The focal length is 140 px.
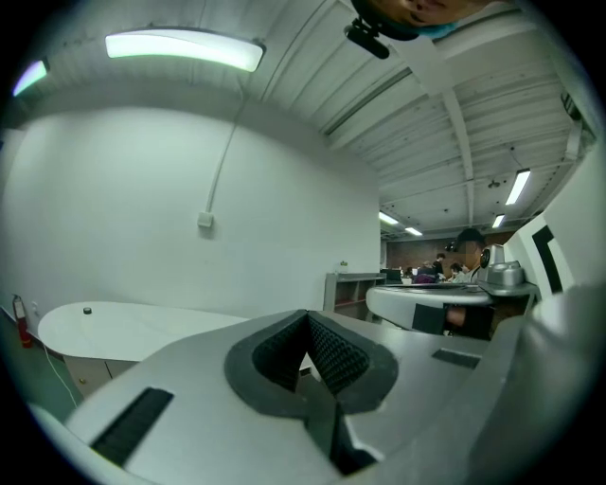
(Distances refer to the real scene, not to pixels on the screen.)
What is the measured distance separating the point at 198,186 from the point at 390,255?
5.647m

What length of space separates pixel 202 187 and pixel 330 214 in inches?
44.39

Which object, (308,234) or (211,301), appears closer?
(211,301)

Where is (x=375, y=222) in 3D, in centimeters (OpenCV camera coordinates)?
(97.5, -25.8, 185.5)

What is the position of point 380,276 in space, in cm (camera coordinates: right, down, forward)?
(89.7, 42.4, 156.7)

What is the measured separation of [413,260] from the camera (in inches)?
167.18

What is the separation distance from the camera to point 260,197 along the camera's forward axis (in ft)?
3.395

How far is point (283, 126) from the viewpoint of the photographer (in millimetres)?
1172

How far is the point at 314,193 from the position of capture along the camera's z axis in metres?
1.311

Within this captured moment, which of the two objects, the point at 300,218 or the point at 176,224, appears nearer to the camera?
the point at 176,224

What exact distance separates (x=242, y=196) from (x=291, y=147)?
69.0cm

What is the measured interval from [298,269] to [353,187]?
1.210 meters

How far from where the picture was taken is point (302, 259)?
3.917 feet

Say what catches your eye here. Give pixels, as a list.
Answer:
- desk [124,327]

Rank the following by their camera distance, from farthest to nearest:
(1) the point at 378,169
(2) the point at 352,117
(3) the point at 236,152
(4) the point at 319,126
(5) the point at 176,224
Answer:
(1) the point at 378,169
(4) the point at 319,126
(2) the point at 352,117
(3) the point at 236,152
(5) the point at 176,224

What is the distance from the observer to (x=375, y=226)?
6.061ft

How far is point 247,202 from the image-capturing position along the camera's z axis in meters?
0.980

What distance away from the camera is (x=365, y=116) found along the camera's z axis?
3.402ft
